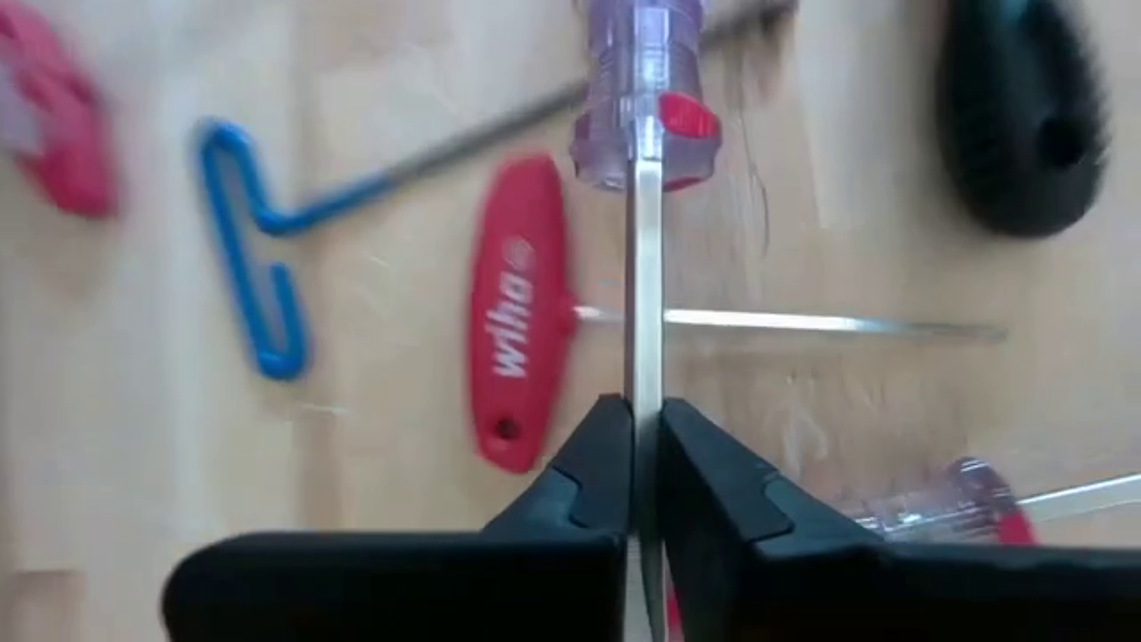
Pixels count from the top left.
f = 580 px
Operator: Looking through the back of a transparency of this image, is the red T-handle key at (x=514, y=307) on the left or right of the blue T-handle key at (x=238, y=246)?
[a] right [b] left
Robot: b
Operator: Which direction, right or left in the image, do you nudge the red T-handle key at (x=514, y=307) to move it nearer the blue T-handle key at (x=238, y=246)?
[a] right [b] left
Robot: b
